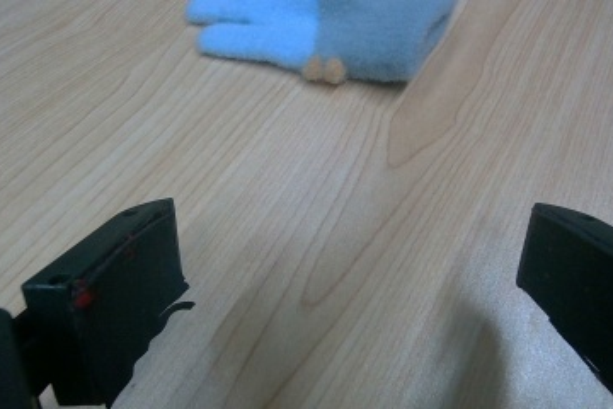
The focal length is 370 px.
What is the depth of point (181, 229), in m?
0.128
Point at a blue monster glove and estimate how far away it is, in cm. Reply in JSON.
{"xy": [336, 40], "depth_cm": 15.5}
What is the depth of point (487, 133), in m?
0.141
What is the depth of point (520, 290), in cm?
11.0
